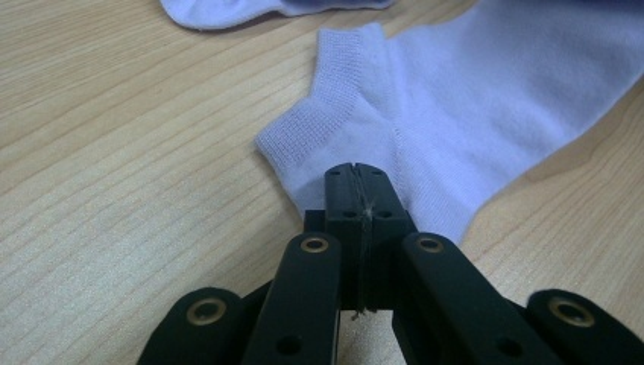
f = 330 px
Q: Taking 10 in as the threshold, is the spot at (187, 38) beyond it from the camera?
Options: Yes | No
A: No
Q: Is it the spot at (107, 20) or the spot at (61, 136) that's closer to the camera?
Options: the spot at (107, 20) | the spot at (61, 136)
A: the spot at (61, 136)
Q: How far from the spot at (618, 161) is the spot at (491, 195)?
Options: 1.7 in | 2.7 in
A: 2.7 in
Q: Distance from camera: which is greater, the spot at (618, 161) or the spot at (117, 98)?
Options: the spot at (117, 98) | the spot at (618, 161)
A: the spot at (618, 161)
Q: what depth is the spot at (491, 195) at
Options: 2.7 in | 4.8 in
A: 4.8 in
Q: Work out how far the spot at (535, 184) is from the camera's viewpoint.
Options: 5.1 in | 2.9 in
A: 5.1 in
